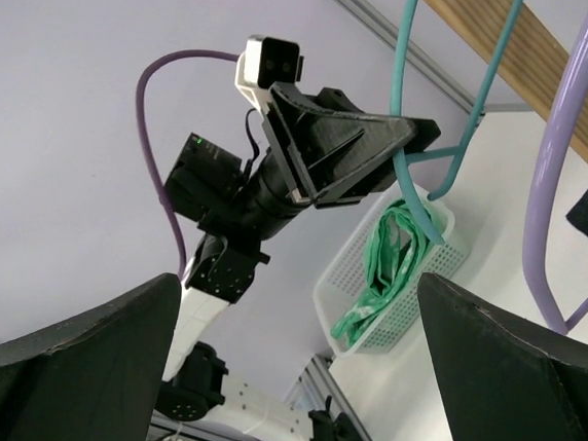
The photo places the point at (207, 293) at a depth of 42 cm.
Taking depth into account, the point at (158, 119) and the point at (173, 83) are 7 cm apart.
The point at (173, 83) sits 78 cm from the camera.
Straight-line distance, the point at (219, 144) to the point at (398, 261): 43 cm.
